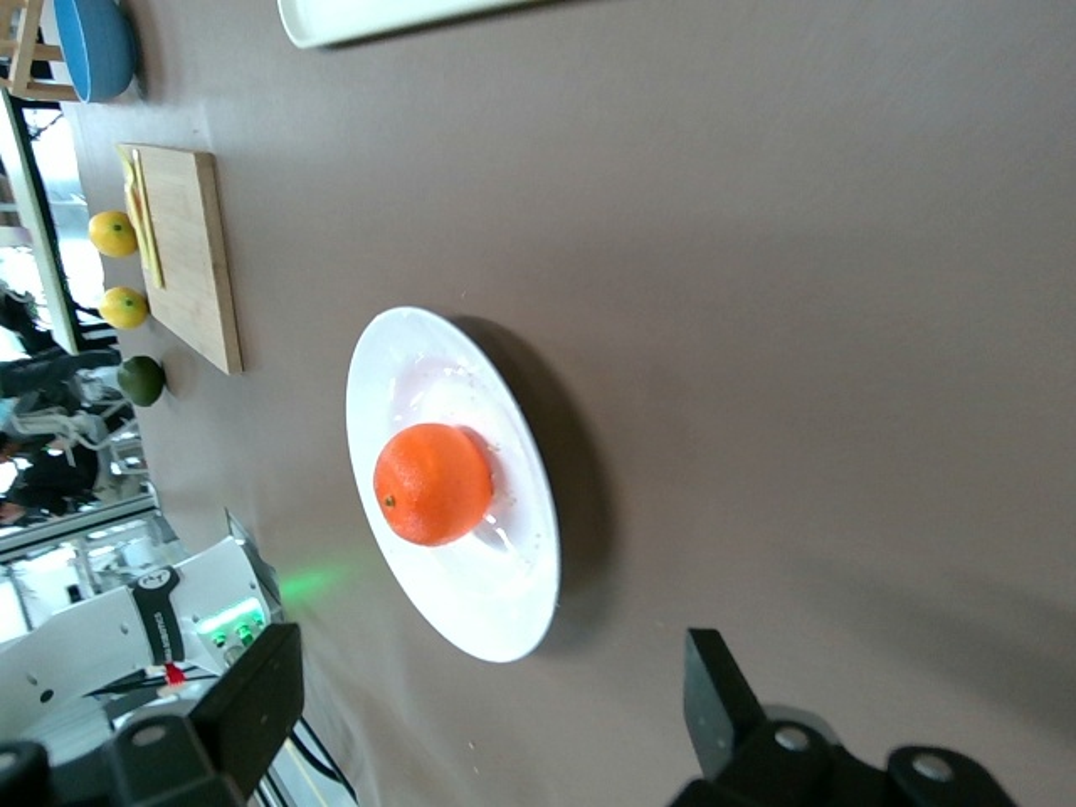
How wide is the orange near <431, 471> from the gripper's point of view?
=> My estimate is 6.6 centimetres.
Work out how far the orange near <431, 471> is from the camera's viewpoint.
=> It's 37.2 centimetres away.
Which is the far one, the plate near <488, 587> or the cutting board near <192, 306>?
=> Farther: the cutting board
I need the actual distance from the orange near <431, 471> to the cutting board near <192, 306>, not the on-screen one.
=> Best guess: 56.5 centimetres.
